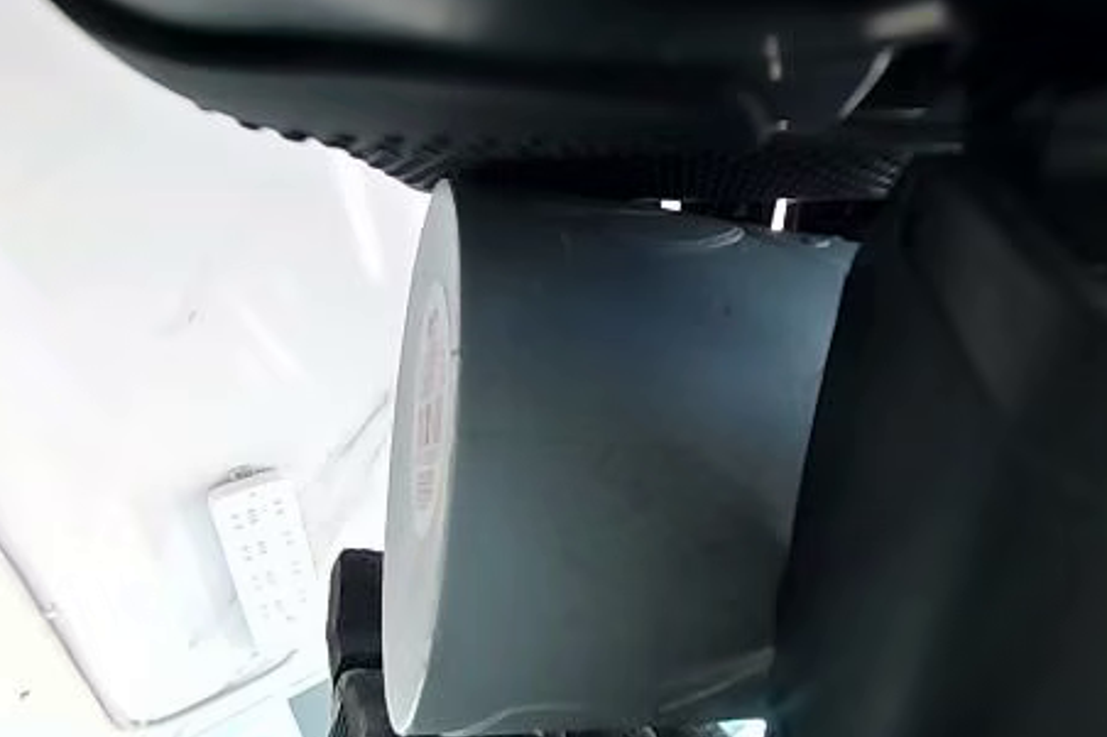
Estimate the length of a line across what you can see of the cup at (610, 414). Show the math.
Actual size: about 5.4 cm
Edges: (562, 730), (642, 212)
Size in pixels = sqrt((642 - 562)^2 + (730 - 212)^2) = 524 px
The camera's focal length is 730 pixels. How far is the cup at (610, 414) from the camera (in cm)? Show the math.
Distance from the camera = focal length * actual size / size in pixels = 730 * 5.4 / 524 = 7.5 cm
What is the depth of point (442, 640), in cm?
6.9
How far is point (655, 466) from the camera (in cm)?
6.9
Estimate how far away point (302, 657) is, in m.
0.85
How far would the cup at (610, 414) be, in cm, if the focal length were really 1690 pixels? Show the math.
Distance from the camera = focal length * actual size / size in pixels = 1690 * 5.4 / 524 = 17.4 cm
